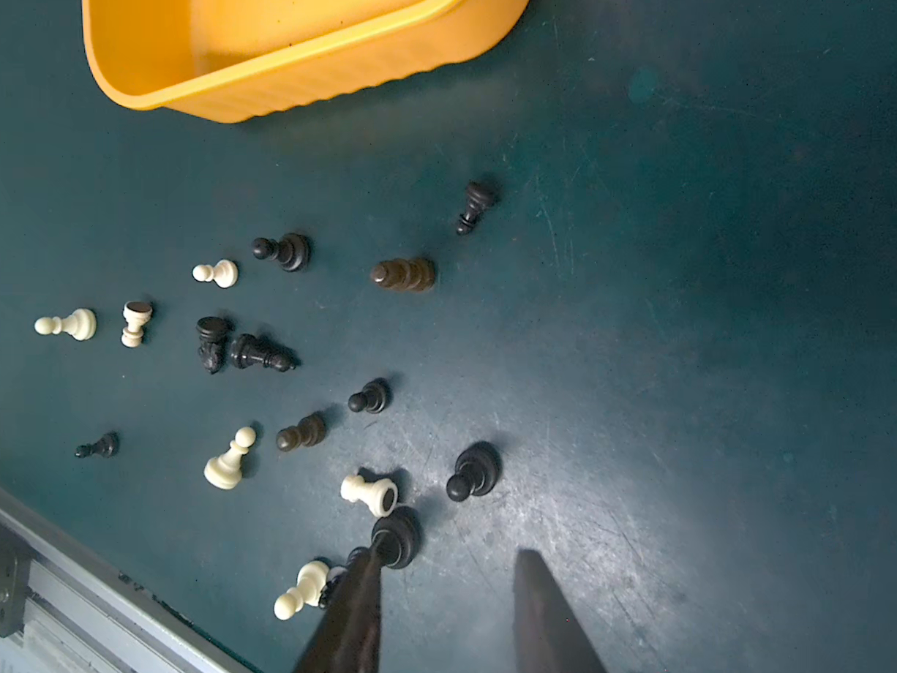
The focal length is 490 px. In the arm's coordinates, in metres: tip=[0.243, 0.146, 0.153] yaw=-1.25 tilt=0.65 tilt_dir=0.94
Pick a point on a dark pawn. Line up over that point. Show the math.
Dark pawn: at (478, 464)
Where the gripper would land: (561, 440)
Offset right in the image ≈ -0.039 m
Offset up in the image ≈ -0.012 m
Image right, in the arm's axes = (cos(yaw), sin(yaw)) = (cos(-1.25), sin(-1.25)) = (0.315, -0.949)
Image up, in the arm's axes = (-sin(yaw), cos(yaw)) = (0.949, 0.315)
Move = offset right × image right + offset up × image up = -0.039 × (0.315, -0.949) + (-0.012) × (0.949, 0.315) = (-0.024, 0.033) m
Goal = tip + move = (0.243, 0.146) + (-0.024, 0.033) = (0.219, 0.179) m
Distance to move = √((-0.024)² + 0.033²) = 0.041 m
Lined up before the move (within 0.02 m)? 0.041 ≥ 0.02, so no
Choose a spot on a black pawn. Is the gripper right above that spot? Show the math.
Black pawn: at (478, 195)
Where the gripper would land: (561, 440)
Offset right in the image ≈ -0.036 m
Offset up in the image ≈ 0.108 m
Image right, in the arm's axes = (cos(yaw), sin(yaw)) = (cos(-1.25), sin(-1.25)) = (0.315, -0.949)
Image up, in the arm's axes = (-sin(yaw), cos(yaw)) = (0.949, 0.315)
Move = offset right × image right + offset up × image up = -0.036 × (0.315, -0.949) + 0.108 × (0.949, 0.315) = (0.091, 0.068) m
Goal = tip + move = (0.243, 0.146) + (0.091, 0.068) = (0.334, 0.214) m
Distance to move = √(0.091² + 0.068²) = 0.114 m
Lined up (within 0.02 m)? 0.114 ≥ 0.02, so no
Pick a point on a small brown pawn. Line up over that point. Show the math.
Small brown pawn: at (404, 274)
Where the gripper would land: (561, 440)
Offset right in the image ≈ -0.069 m
Offset up in the image ≈ 0.072 m
Image right, in the arm's axes = (cos(yaw), sin(yaw)) = (cos(-1.25), sin(-1.25)) = (0.315, -0.949)
Image up, in the arm's axes = (-sin(yaw), cos(yaw)) = (0.949, 0.315)
Move = offset right × image right + offset up × image up = -0.069 × (0.315, -0.949) + 0.072 × (0.949, 0.315) = (0.047, 0.088) m
Goal = tip + move = (0.243, 0.146) + (0.047, 0.088) = (0.290, 0.234) m
Distance to move = √(0.047² + 0.088²) = 0.100 m
Lined up before the move (within 0.02 m)? 0.100 ≥ 0.02, so no
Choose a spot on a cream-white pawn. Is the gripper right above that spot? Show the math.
Cream-white pawn: at (77, 323)
Where the gripper would land: (561, 440)
Offset right in the image ≈ -0.343 m
Offset up in the image ≈ 0.051 m
Image right, in the arm's axes = (cos(yaw), sin(yaw)) = (cos(-1.25), sin(-1.25)) = (0.315, -0.949)
Image up, in the arm's axes = (-sin(yaw), cos(yaw)) = (0.949, 0.315)
Move = offset right × image right + offset up × image up = -0.343 × (0.315, -0.949) + 0.051 × (0.949, 0.315) = (-0.060, 0.342) m
Goal = tip + move = (0.243, 0.146) + (-0.060, 0.342) = (0.183, 0.488) m
Distance to move = √((-0.060)² + 0.342²) = 0.347 m
Lined up (within 0.02 m)? 0.347 ≥ 0.02, so no
